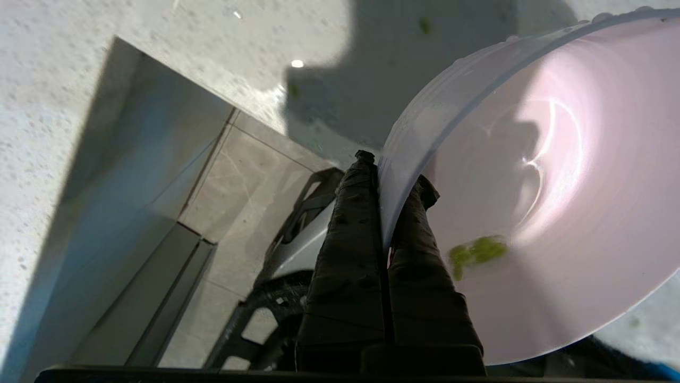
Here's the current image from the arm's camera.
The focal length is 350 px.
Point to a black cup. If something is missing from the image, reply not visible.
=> not visible
Locate the pink bowl and estimate the distance from the camera (m). If something is missing from the image, reply not visible.
=> (532, 201), 0.165 metres
